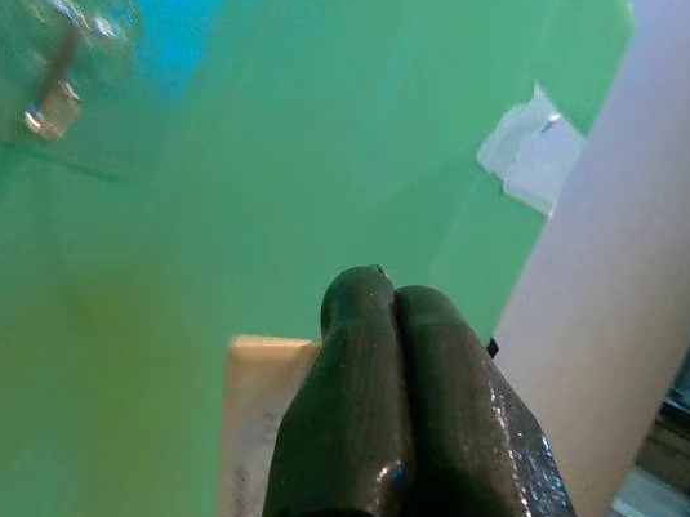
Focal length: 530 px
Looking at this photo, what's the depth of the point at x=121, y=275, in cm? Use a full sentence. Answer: Along the camera's viewing axis, the point at x=121, y=275 is 12.8 centimeters out.
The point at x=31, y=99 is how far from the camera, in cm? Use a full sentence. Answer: From where the picture was taken, the point at x=31, y=99 is about 10.4 centimeters away.
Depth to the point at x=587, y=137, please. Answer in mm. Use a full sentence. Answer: The point at x=587, y=137 is at a depth of 283 millimeters.
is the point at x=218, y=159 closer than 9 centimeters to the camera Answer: nope
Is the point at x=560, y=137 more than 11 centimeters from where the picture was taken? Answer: yep
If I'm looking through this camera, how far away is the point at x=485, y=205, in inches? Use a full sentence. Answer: Measured from the camera, the point at x=485, y=205 is 9.3 inches away.
